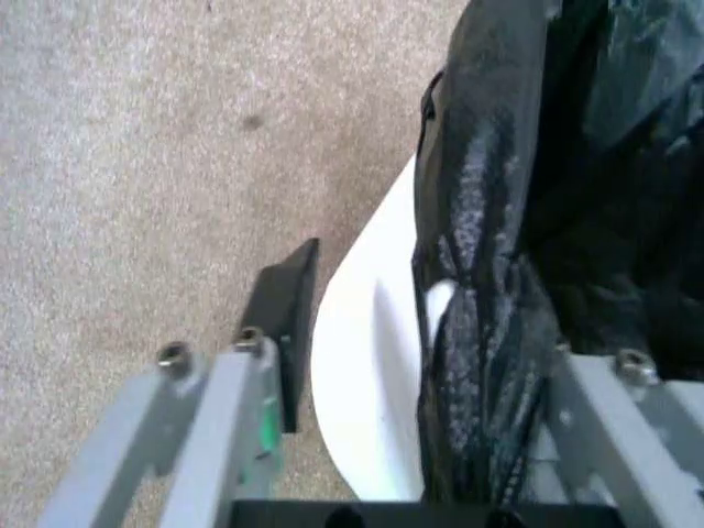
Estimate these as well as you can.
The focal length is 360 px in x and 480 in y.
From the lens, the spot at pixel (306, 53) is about 39.0 cm away.
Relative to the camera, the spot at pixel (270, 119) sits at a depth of 36.2 cm.
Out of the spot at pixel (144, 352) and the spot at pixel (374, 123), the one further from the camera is the spot at pixel (374, 123).
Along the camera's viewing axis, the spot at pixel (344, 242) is 36.5 cm out.
